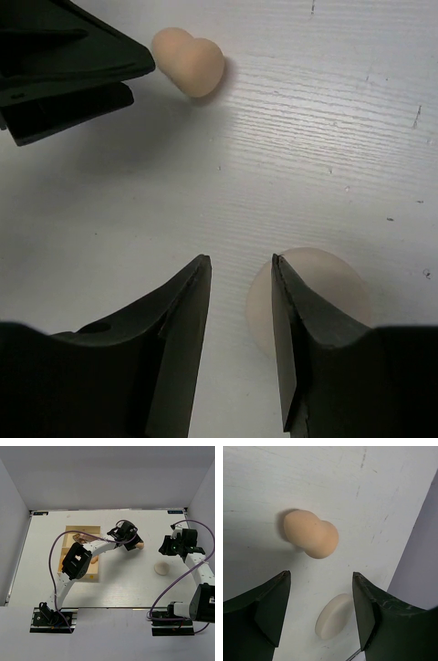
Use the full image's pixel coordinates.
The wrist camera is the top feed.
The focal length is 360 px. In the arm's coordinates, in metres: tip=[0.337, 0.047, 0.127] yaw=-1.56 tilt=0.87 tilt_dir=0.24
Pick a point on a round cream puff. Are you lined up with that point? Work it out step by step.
Round cream puff: at (328, 284)
Spot straight below the gripper: (289, 240)
Error right in the picture ≈ 0.030 m
Error up in the picture ≈ -0.028 m
Picture right, in the arm's axes = (cos(yaw), sin(yaw)) = (cos(-1.56), sin(-1.56)) = (0.011, -1.000)
Picture up, in the arm's axes = (-sin(yaw), cos(yaw)) = (1.000, 0.011)
Move = error right × picture right + error up × picture up = 0.030 × (0.011, -1.000) + (-0.028) × (1.000, 0.011) = (-0.028, -0.030) m
New position = tip + move = (0.337, 0.047) + (-0.028, -0.030) = (0.309, 0.017) m
Length of the move = √((-0.028)² + (-0.030)²) = 0.041 m
Lined up (within 0.02 m)? 0.041 ≥ 0.02, so no
